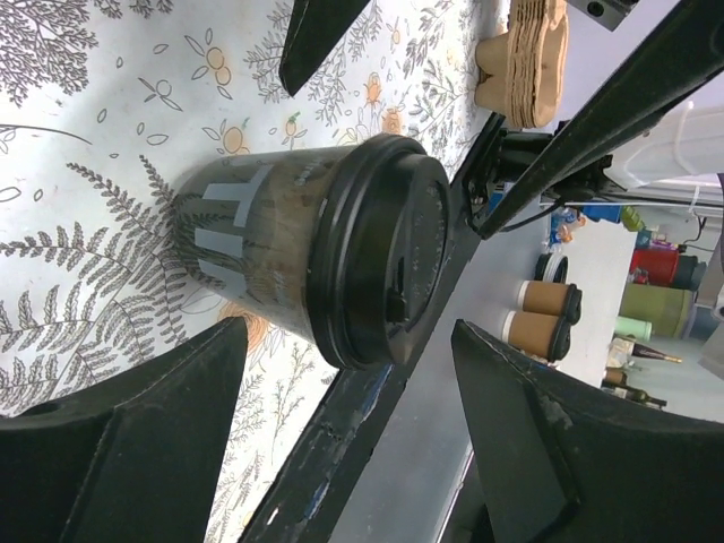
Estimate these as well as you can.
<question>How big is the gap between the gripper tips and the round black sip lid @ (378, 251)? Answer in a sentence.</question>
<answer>The separation between the fingertips and the round black sip lid @ (378, 251) measures 31 mm.</answer>
